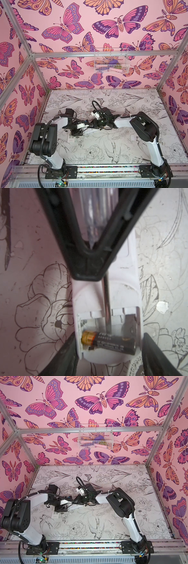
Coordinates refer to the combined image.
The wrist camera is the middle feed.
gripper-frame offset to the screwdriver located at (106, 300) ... 0 cm to the left, 4 cm up and 0 cm forward.
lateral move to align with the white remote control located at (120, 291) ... 1 cm to the right.
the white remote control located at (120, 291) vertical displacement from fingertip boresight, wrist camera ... 4 cm up.
